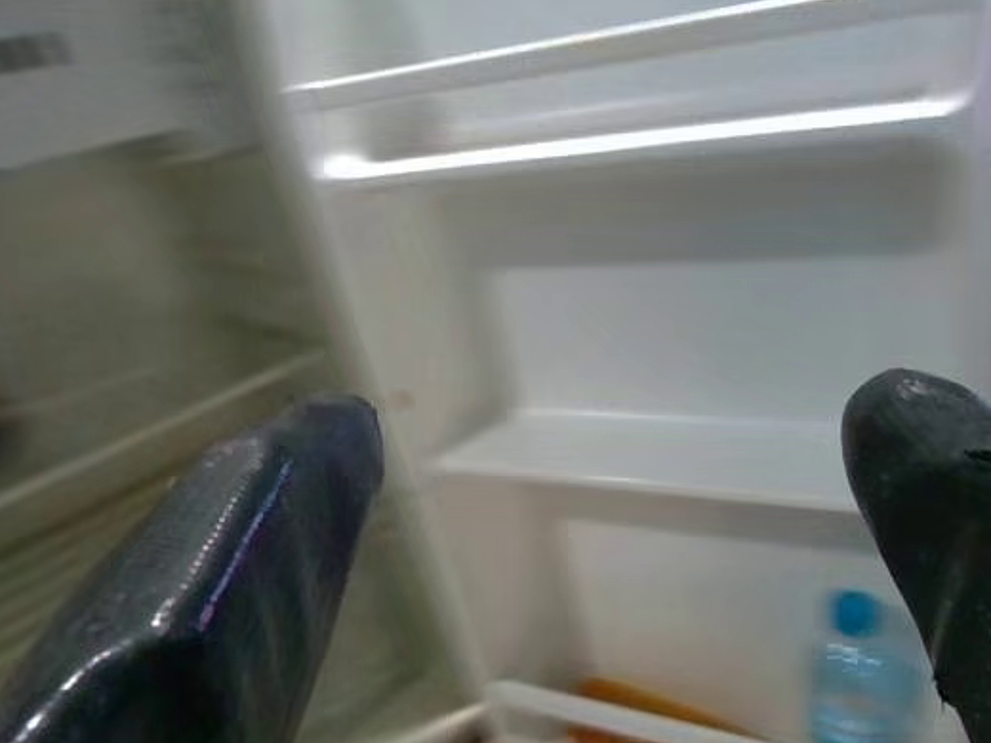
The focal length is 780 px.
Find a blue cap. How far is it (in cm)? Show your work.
Position in the image: (854, 608)
Edge pixels: (831, 614), (881, 614)
Apparent span = 881 - 831 = 50 px
Real span ≈ 3.0 cm
Distance from the camera = focal length · real span / apparent span = 780 · 3.0 / 50 = 46.8 cm
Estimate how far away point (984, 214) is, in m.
0.305
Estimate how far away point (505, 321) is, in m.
0.513
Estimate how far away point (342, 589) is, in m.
0.089
